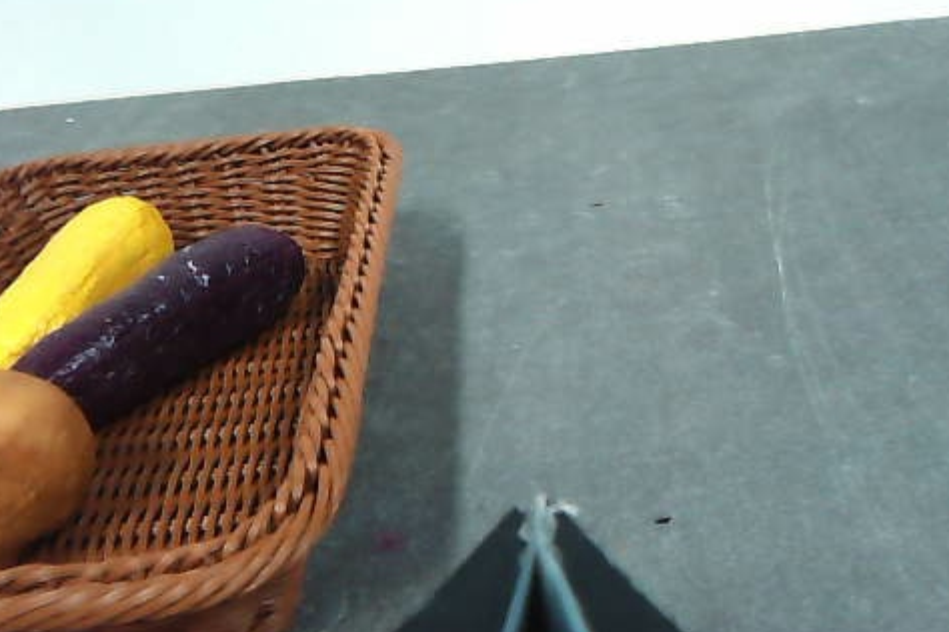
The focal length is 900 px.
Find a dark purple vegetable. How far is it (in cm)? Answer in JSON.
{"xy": [225, 287], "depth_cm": 35.1}
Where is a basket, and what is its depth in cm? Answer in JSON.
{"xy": [173, 577], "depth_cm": 20.3}
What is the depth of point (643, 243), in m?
0.448
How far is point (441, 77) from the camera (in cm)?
69.5
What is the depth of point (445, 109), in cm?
63.3
